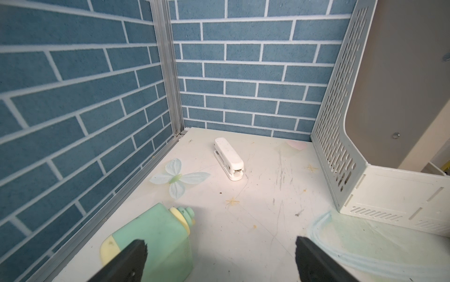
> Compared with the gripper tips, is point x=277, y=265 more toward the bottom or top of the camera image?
Bottom.
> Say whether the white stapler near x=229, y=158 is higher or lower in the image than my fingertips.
Higher.
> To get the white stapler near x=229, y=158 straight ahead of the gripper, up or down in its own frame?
Down.
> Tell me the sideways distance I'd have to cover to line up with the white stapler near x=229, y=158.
1.9 centimetres right.
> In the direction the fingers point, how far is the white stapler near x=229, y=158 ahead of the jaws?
Around 21.4 centimetres.
